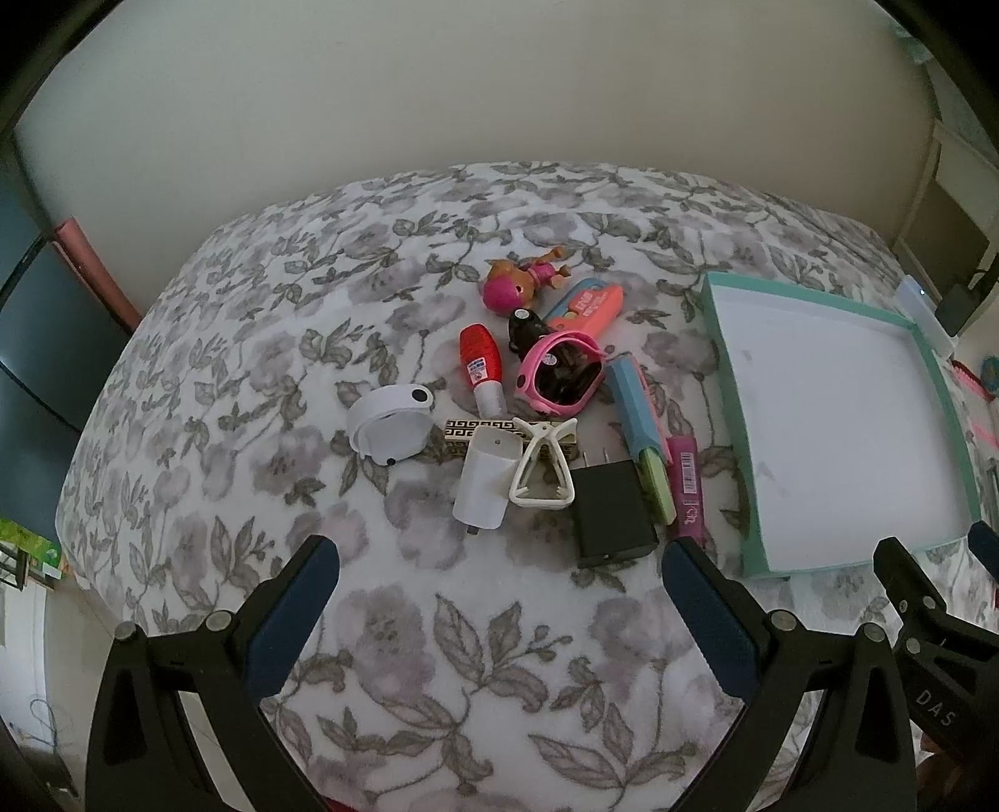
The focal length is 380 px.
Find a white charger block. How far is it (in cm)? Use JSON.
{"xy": [491, 461], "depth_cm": 18.4}
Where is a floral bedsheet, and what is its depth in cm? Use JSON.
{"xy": [480, 672], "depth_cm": 17.9}
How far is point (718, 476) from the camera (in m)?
0.213
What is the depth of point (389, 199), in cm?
44.1
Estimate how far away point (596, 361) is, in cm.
24.7
